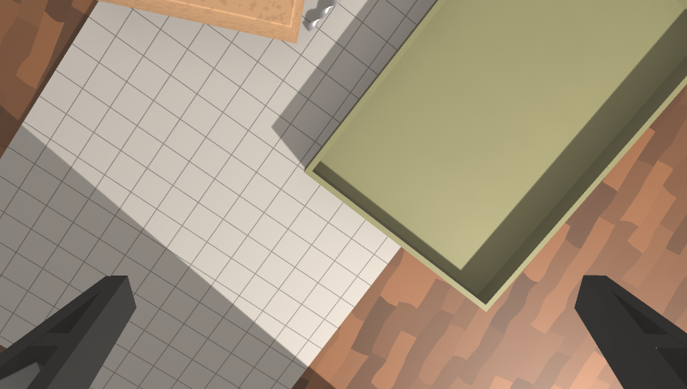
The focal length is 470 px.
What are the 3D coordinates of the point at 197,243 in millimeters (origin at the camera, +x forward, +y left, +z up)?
(333, 104, -35)

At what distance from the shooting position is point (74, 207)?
1.061 feet

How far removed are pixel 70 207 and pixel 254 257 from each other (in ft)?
0.429

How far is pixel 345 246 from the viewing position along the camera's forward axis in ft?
1.112

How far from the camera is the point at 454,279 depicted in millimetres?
329

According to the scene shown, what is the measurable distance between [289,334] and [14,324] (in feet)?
0.648

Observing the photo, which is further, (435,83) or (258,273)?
(258,273)

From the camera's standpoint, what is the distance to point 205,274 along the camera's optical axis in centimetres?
33.7

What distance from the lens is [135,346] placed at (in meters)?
0.345

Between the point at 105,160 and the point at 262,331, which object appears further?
the point at 262,331

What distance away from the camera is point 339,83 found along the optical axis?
1.040 feet

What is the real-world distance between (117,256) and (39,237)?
54mm

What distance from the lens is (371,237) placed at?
33.9cm

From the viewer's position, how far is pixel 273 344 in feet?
1.150

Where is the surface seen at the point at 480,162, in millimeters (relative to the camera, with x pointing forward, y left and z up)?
(329, -97, 23)

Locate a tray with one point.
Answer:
(501, 126)

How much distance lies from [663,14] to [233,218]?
1.067ft
